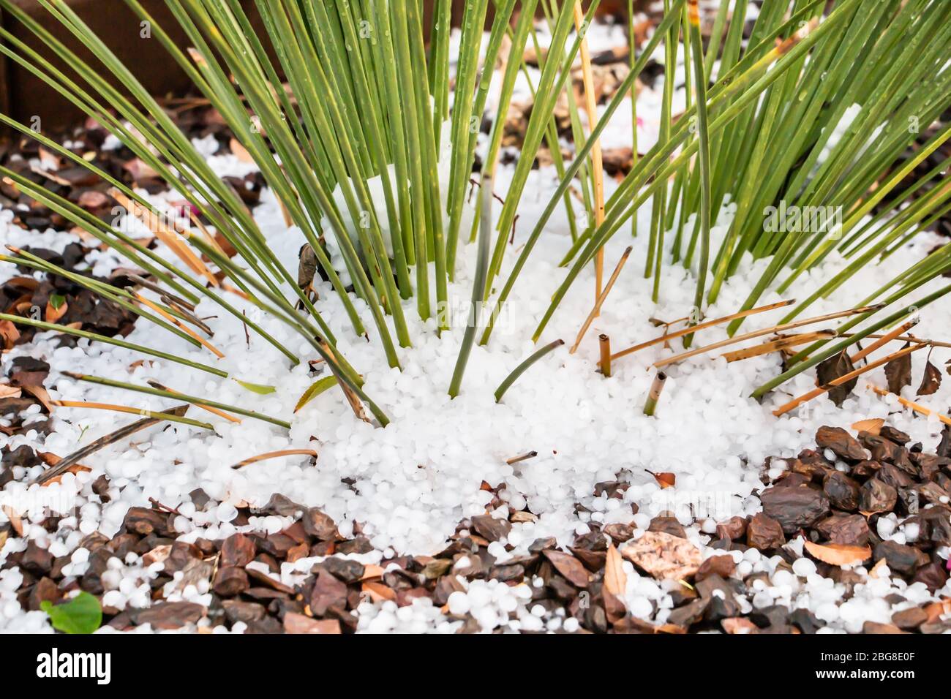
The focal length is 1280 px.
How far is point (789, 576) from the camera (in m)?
0.654
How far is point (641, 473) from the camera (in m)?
0.706
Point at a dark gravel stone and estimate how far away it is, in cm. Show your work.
Pixel: (168, 614)
Opposite edges: (132, 617), (203, 611)
Size in the image = √((203 - 132)² + (617 - 611)²) = 71 px
Actual size ≈ 3.5 cm
Distance from the camera = focal length × actual size / size in the image = 1280 × 3.5 / 71 = 63.1 cm
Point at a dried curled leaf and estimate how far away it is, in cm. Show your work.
Pixel: (839, 553)
Opposite edges: (805, 549), (871, 556)
Size in the image = √((871 - 805)² + (556 - 549)²) = 66 px
Actual size ≈ 3.4 cm
Distance from the camera = focal length × actual size / size in the image = 1280 × 3.4 / 66 = 65.9 cm
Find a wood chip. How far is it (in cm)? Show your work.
Pixel: (664, 556)
Opposite edges: (624, 548), (701, 562)
Size in the image = √((701 - 624)² + (562 - 548)²) = 78 px
Actual size ≈ 4.0 cm
Distance from the camera = focal length × actual size / size in the image = 1280 × 4.0 / 78 = 65.6 cm
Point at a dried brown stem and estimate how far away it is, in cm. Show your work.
Pixel: (763, 334)
Opposite edges: (655, 363), (878, 305)
Size in the image = √((878 - 655)² + (363 - 305)²) = 230 px
Actual size ≈ 12.5 cm
Distance from the camera = focal length × actual size / size in the image = 1280 × 12.5 / 230 = 69.6 cm
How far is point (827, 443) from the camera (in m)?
0.713
